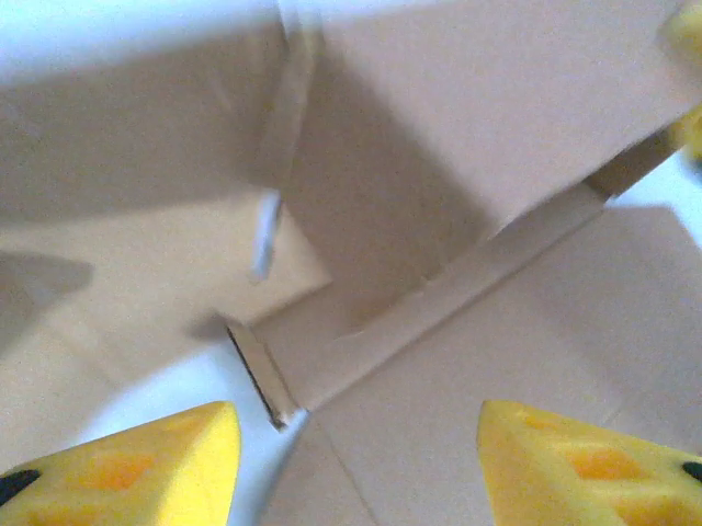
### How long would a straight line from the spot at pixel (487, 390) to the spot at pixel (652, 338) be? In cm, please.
14.6 cm

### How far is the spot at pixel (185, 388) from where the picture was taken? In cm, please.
18.7 cm

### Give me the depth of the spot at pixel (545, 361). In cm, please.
25.8 cm

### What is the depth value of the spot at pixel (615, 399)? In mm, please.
266 mm

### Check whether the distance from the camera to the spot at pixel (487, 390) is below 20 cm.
no

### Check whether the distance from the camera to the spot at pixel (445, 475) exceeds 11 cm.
yes

